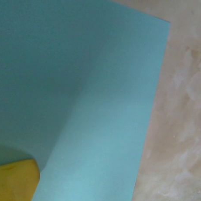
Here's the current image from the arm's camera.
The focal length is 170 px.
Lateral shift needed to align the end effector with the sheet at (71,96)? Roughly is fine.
3 cm to the left
